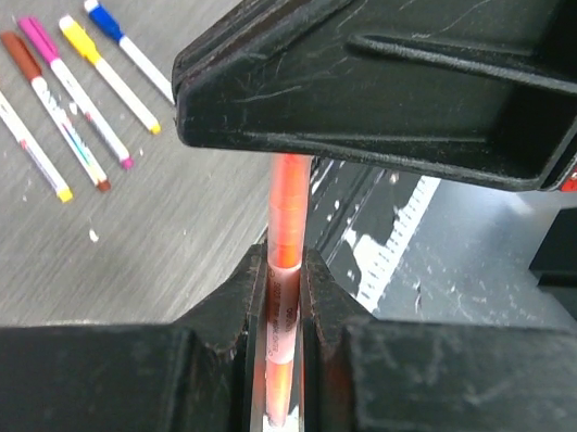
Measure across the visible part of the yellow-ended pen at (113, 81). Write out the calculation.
Actual size ≈ 11.4 cm
Endpoints: (62, 18), (155, 132)
Size in the image = √((155 - 62)² + (132 - 18)²) = 147 px
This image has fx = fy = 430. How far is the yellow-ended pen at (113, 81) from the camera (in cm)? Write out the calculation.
Depth = focal length × actual size / size in the image = 430 × 11.4 / 147 = 33.3 cm
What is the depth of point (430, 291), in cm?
45.6
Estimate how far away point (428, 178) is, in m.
0.471
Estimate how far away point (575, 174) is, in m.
0.097
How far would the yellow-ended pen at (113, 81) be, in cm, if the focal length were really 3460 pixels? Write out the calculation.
Depth = focal length × actual size / size in the image = 3460 × 11.4 / 147 = 268.3 cm
